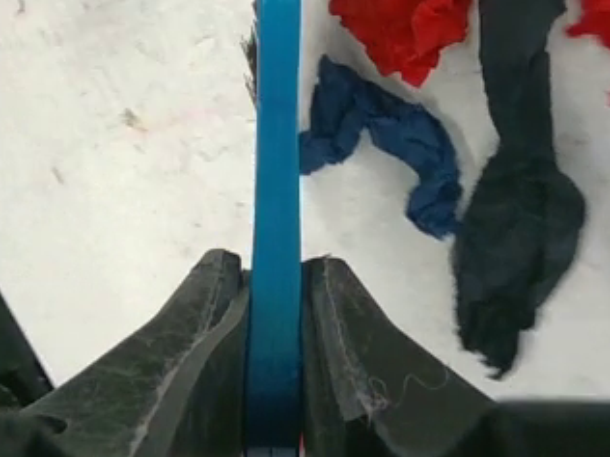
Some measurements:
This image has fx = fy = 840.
| camera-to-brush located at x=277, y=54 distance (metres) | 0.14 |
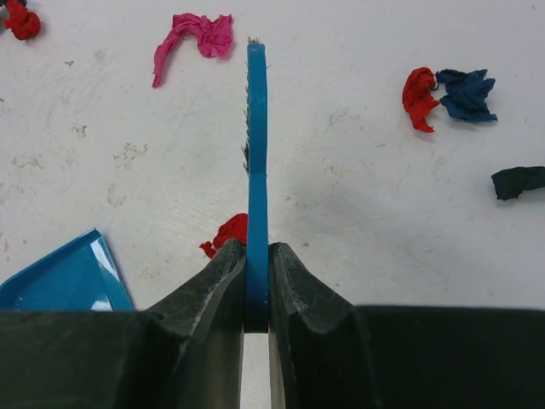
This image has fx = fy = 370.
| camera-to-blue brush located at x=256, y=145 distance (metres) | 0.14 |
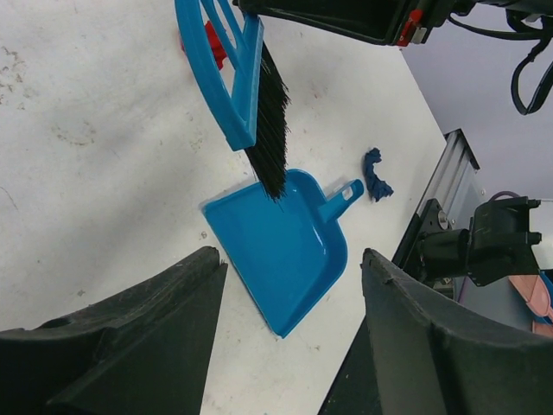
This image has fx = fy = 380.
| camera-to-blue dustpan located at x=279, y=251 distance (metres) | 0.34 |
